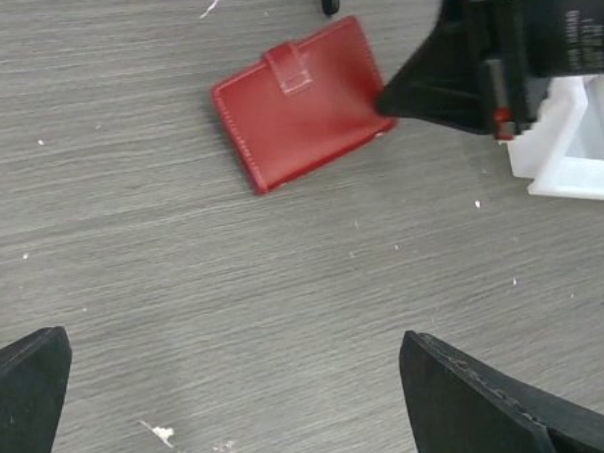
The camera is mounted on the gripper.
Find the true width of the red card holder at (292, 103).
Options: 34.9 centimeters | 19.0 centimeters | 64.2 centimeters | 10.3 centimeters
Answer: 10.3 centimeters
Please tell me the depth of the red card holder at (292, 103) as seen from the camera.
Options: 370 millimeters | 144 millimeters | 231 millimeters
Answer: 370 millimeters
